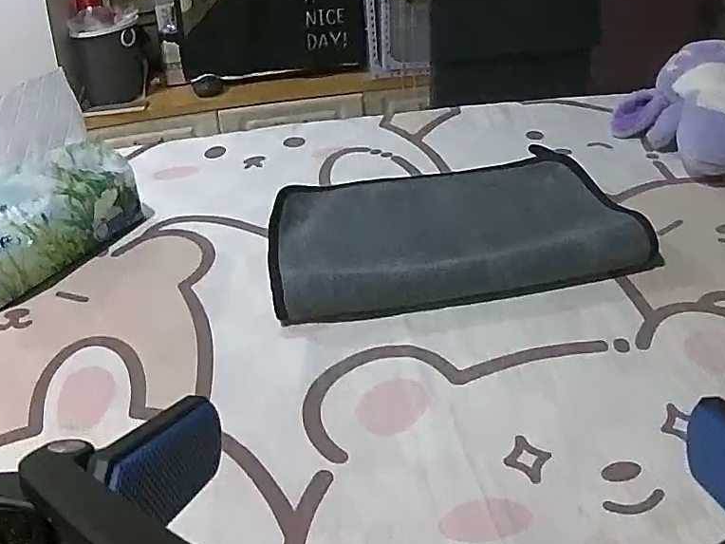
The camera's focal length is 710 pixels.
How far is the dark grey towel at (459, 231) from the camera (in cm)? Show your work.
Physical span ≈ 30.0 cm
Endpoints: (269, 263), (617, 206)
Apparent span = √((617 − 269)² + (263 − 206)²) = 353 px
Distance from the camera = focal length × physical span / apparent span = 710 × 30.0 / 353 = 60.3 cm
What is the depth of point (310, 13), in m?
2.20
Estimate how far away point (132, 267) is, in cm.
55.9
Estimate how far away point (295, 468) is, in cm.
39.2
